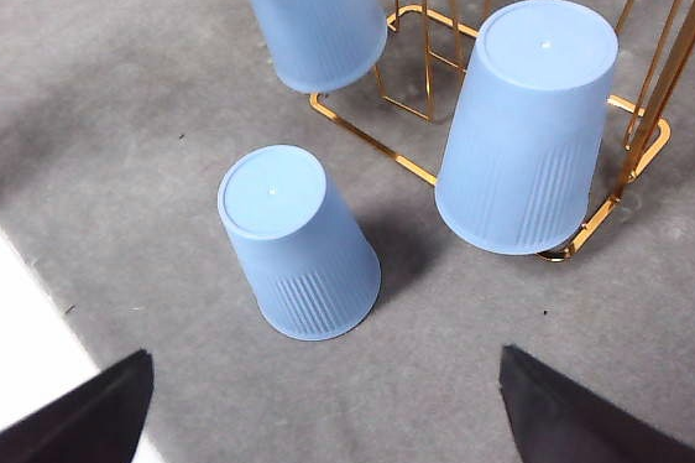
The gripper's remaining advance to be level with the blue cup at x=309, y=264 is 6.0 inches.
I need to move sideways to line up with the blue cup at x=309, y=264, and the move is 0.4 inches to the left.
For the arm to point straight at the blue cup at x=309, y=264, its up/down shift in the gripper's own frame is 1.8 inches down.
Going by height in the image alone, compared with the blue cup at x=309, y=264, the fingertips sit lower.
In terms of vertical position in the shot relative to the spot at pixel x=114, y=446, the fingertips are further up.
